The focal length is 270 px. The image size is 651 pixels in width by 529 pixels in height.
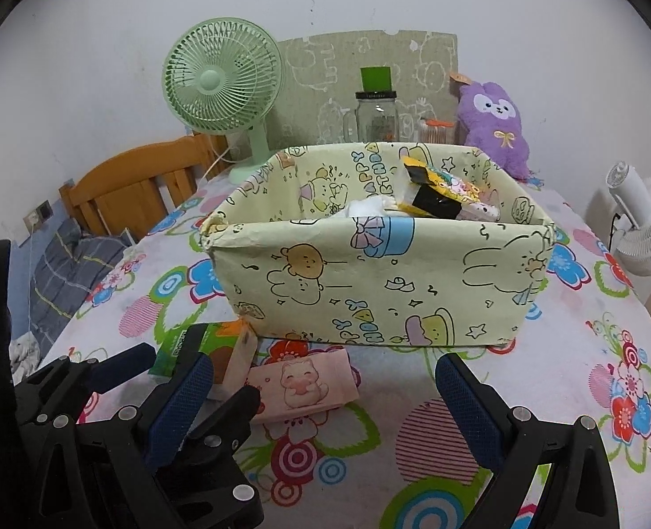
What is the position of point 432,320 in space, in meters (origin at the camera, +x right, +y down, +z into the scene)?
(0.063, 0.032, 0.150)

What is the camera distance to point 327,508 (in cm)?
10.0

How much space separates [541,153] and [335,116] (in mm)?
513

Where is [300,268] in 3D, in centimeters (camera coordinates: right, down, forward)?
(-1.3, 0.2, 14.1)

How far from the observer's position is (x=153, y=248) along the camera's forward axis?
349 millimetres

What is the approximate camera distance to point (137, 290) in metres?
0.272

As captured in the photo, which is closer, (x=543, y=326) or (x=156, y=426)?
(x=156, y=426)

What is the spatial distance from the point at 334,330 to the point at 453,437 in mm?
101

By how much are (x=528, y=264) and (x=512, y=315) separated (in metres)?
0.041

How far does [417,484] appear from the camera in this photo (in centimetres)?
10.4

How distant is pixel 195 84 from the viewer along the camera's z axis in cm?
33.0

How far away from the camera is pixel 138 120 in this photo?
59.7 centimetres

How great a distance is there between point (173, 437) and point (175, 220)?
434 mm

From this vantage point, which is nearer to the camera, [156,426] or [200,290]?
[156,426]

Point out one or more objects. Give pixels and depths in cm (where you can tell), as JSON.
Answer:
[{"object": "purple plush toy", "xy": [496, 124], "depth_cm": 37.8}, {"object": "white fan", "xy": [645, 221]}, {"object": "cream cartoon-print box", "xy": [370, 293], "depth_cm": 14.6}, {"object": "green desk fan", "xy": [220, 89], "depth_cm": 34.1}, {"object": "pink tissue pack", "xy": [307, 386], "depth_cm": 15.4}, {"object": "glass jar", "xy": [377, 115]}]

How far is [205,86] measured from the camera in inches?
13.10

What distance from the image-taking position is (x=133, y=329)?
0.222 m

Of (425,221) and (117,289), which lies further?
(117,289)
